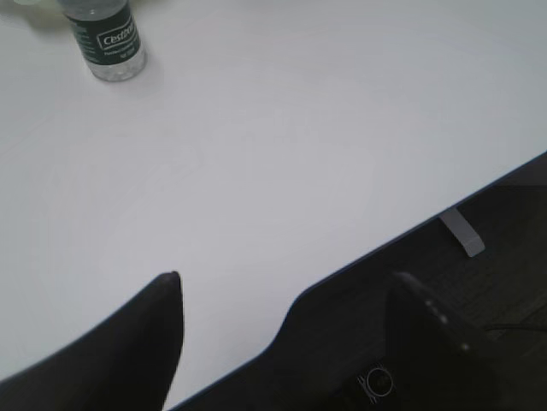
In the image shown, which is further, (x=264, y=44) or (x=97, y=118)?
(x=264, y=44)

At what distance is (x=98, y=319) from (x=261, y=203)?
0.16 meters

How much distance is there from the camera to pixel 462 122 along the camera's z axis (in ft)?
1.41

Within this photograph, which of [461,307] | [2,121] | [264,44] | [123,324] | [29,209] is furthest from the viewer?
[461,307]

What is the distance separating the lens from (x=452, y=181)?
0.39 metres

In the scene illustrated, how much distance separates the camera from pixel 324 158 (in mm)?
397

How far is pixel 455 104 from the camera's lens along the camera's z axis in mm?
441

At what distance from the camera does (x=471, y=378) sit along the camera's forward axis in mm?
71

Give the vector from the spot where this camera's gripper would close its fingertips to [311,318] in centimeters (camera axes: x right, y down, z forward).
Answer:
(8.7, 27.1, 87.9)

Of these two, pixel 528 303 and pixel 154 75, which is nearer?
pixel 154 75

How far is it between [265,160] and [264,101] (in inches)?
2.84

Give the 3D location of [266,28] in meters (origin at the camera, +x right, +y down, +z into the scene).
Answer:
(-0.008, -0.184, 0.484)

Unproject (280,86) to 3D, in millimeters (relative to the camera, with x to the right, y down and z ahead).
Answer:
(8, -108, 440)

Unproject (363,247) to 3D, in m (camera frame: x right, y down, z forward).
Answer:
(0.076, 0.049, 0.355)

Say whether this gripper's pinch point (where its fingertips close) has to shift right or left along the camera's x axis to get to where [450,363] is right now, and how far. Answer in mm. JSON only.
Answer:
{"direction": "right", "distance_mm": 30}

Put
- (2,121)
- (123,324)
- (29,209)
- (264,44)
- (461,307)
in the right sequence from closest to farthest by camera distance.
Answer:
(123,324), (29,209), (2,121), (264,44), (461,307)

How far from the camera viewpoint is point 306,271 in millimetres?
341

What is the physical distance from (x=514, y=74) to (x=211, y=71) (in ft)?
1.09

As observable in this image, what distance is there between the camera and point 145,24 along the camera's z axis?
47.6 centimetres

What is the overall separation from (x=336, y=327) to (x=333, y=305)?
2.05 inches

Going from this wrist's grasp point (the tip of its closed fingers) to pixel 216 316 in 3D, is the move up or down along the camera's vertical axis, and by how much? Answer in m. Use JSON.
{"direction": "down", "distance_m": 0.061}

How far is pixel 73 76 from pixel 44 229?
0.557 feet

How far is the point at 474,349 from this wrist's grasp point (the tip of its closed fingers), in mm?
54

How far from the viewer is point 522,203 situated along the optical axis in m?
1.18

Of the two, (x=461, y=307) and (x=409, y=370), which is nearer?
(x=409, y=370)

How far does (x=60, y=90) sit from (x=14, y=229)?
0.15m

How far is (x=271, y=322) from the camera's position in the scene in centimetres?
32.0
